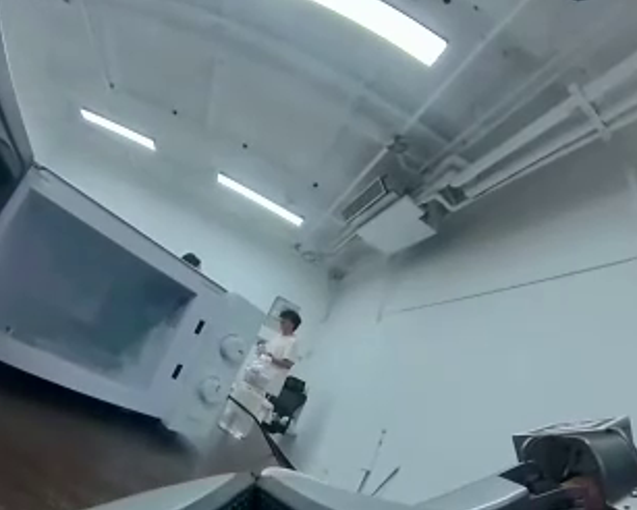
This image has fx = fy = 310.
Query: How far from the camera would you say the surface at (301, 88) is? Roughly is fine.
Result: 289 centimeters or so.
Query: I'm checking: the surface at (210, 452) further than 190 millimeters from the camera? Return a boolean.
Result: True
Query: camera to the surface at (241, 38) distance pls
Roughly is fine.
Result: 264 centimeters from the camera.
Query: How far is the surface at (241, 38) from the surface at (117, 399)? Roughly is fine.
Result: Estimated: 322 centimeters.
